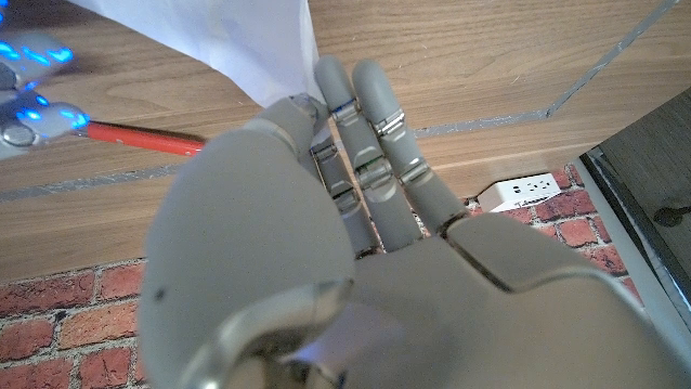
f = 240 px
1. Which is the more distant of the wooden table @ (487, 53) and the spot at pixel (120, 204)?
The spot at pixel (120, 204).
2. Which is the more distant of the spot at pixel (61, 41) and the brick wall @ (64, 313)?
The brick wall @ (64, 313).
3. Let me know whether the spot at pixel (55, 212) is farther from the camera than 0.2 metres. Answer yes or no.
Yes.
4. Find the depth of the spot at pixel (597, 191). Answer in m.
Approx. 1.553 metres.
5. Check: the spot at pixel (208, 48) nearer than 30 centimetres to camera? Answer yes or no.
Yes.
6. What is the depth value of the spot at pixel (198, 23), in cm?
Approx. 15.4 centimetres.
